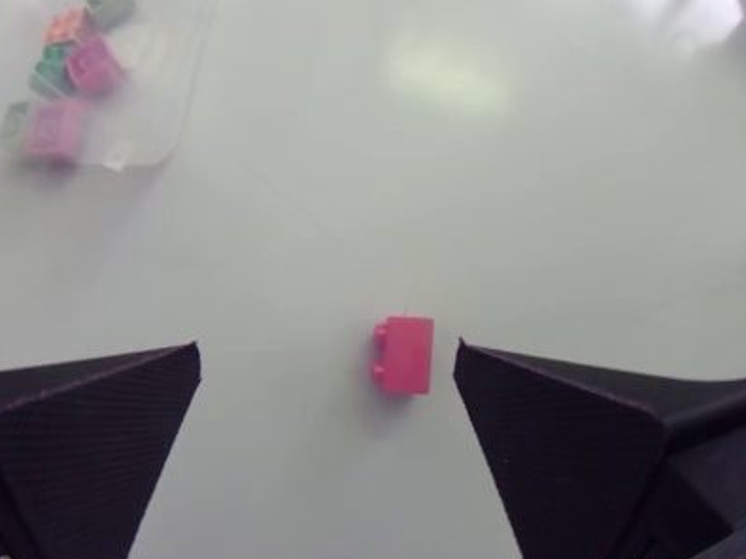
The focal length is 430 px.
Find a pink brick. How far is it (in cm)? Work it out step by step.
Pixel: (405, 333)
Endpoints: (381, 354), (430, 357)
Size in the image = √((430 − 381)² + (357 − 354)²) = 49 px
Actual size ≈ 2.0 cm
Depth = focal length × actual size ÷ size in the image = 430 × 2.0 ÷ 49 = 17.6 cm
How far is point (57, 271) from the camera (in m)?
0.22
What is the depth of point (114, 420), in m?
0.07
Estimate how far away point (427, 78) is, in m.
0.23
